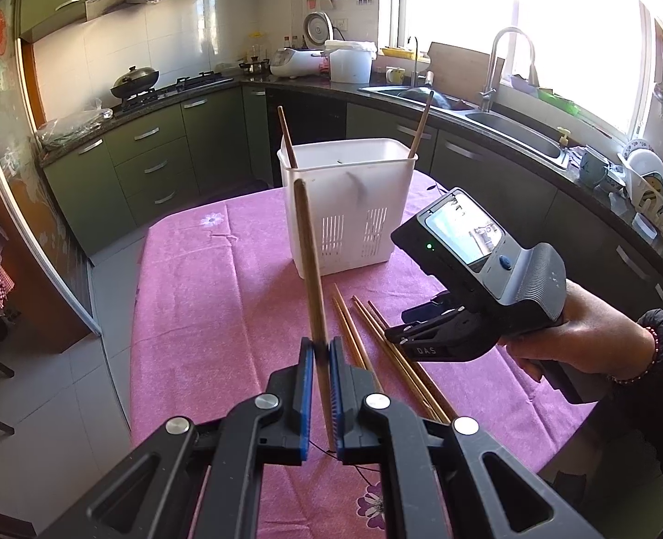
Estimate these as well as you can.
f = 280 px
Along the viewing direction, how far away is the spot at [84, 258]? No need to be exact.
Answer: 124 cm
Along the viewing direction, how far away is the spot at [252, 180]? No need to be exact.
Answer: 190 cm
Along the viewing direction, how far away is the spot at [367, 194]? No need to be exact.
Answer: 29 cm
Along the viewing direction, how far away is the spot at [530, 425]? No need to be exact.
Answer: 22 cm
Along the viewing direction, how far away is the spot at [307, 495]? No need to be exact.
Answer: 19 cm
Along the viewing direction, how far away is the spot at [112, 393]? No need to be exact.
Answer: 83 cm
